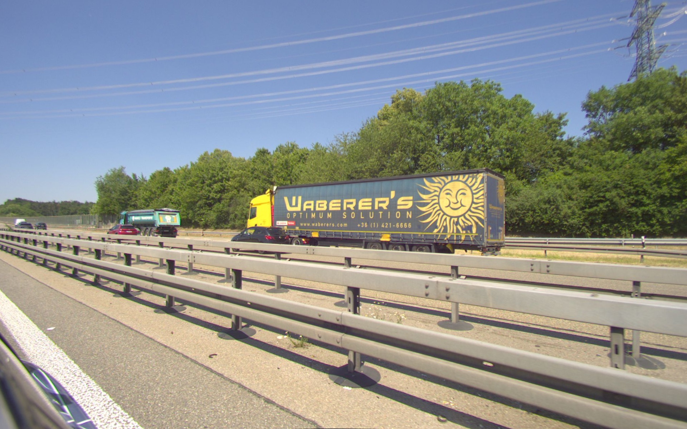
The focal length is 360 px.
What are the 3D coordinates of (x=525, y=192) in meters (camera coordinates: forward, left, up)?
(13.70, -7.19, 0.79)

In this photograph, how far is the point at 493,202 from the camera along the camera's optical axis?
14.4 m

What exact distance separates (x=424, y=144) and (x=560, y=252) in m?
23.3

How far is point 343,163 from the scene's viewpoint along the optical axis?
5256cm

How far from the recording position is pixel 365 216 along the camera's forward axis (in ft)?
60.6

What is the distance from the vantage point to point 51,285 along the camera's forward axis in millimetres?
8932

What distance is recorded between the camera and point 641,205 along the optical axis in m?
30.2

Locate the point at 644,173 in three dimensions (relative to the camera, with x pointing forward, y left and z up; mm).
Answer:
(29749, -25535, 3248)

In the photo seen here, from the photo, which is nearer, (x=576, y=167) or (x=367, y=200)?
(x=367, y=200)

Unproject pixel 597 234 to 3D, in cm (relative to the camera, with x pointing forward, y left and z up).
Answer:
(3080, -2237, -175)

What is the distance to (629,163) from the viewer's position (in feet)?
101

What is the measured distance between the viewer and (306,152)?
201 ft

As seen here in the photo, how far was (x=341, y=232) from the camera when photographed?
1933 cm

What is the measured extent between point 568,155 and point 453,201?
29.6 meters

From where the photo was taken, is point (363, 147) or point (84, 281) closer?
point (84, 281)

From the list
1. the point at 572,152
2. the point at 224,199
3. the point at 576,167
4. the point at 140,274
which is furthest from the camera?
the point at 224,199

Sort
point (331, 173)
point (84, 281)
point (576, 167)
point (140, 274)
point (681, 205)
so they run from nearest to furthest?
point (84, 281) → point (140, 274) → point (681, 205) → point (576, 167) → point (331, 173)

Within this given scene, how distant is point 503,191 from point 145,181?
80002mm

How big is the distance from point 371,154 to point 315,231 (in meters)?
22.7

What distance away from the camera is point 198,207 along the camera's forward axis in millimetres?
60232

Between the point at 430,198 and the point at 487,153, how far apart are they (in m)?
24.1

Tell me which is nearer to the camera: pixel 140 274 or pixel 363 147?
pixel 140 274

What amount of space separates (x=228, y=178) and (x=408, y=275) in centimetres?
5351
